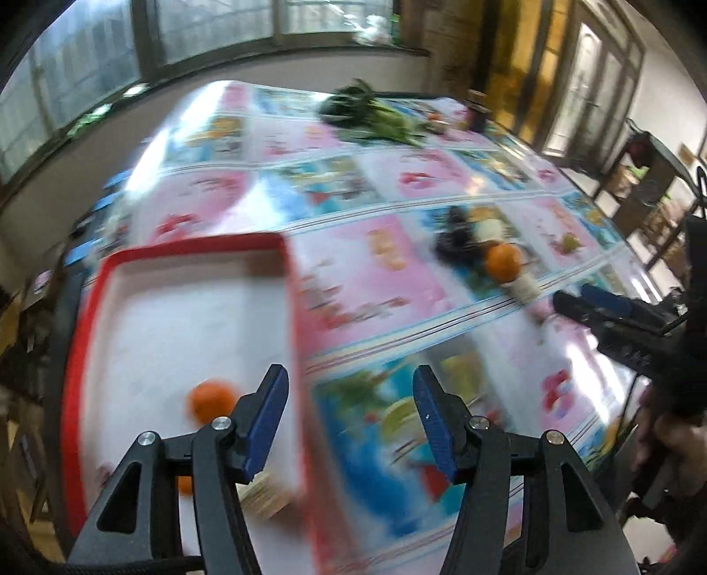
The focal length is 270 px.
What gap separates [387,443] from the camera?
159mm

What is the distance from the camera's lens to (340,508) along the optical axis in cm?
13.4

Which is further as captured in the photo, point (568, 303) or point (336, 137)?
point (336, 137)

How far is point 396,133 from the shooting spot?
0.383m

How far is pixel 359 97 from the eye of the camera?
15.35 inches

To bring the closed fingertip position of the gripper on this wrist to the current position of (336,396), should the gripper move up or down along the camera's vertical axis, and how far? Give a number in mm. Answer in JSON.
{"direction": "down", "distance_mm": 32}

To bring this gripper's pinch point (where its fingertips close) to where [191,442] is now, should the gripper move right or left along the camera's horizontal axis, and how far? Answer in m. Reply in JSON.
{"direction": "left", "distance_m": 0.050}

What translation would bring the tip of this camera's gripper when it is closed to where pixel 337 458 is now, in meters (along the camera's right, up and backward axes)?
(-0.008, -0.067, -0.023)

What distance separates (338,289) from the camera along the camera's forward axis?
22.5 cm

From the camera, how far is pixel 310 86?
0.976 m

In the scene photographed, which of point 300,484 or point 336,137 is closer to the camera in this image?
point 300,484

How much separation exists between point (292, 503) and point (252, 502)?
3.7 centimetres

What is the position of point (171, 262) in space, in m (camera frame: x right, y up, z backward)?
(-0.171, 0.035, -0.218)

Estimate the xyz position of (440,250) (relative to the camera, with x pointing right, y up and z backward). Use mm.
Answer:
(83, 45, -239)

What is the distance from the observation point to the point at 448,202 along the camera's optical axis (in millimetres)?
297

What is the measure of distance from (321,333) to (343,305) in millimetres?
30

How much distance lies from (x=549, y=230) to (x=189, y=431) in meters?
0.445

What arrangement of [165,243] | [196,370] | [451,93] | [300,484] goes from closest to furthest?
[300,484] < [196,370] < [165,243] < [451,93]

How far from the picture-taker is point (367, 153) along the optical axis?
14.06 inches

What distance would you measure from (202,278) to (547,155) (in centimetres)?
306.7

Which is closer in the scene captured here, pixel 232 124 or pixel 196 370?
pixel 196 370

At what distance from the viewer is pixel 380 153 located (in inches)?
14.10

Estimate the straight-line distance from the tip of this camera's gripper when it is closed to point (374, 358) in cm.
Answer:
6.5

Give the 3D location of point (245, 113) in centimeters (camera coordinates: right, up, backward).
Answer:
(-18.2, 31.9, -36.4)

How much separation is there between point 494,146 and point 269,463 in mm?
597

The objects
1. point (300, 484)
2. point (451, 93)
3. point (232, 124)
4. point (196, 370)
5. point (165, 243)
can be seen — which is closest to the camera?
point (300, 484)

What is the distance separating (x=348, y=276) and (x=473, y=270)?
12.0 centimetres
